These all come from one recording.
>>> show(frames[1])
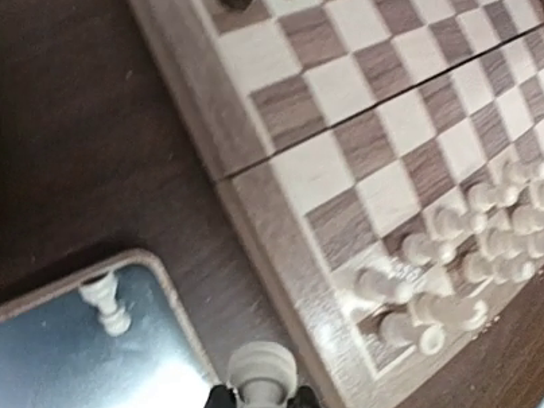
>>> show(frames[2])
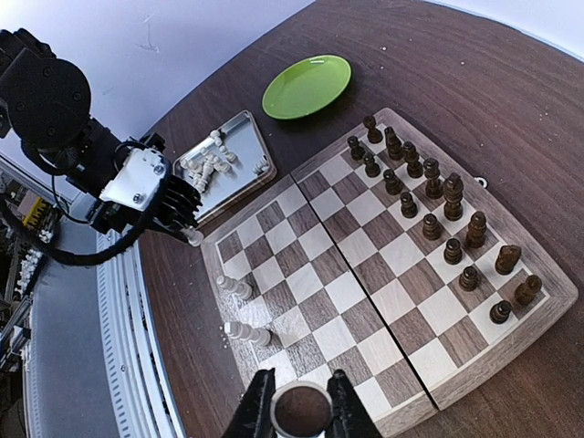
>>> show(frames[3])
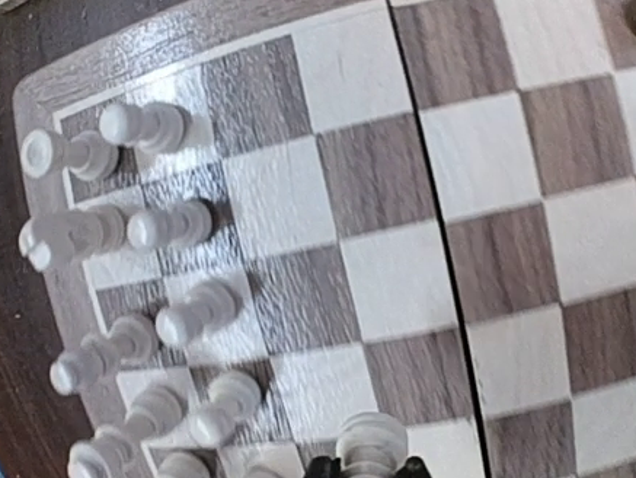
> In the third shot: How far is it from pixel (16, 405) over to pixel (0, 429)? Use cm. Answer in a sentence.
That's roughly 2.8 centimetres.
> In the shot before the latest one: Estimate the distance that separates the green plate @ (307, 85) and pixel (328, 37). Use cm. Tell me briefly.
~15.9 centimetres
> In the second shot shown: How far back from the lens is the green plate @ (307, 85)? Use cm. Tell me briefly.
Approximately 46.8 centimetres.
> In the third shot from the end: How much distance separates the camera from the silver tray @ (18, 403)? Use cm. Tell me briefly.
16.9 centimetres from the camera.
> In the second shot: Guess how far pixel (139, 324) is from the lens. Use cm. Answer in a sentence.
It's 39.5 centimetres away.
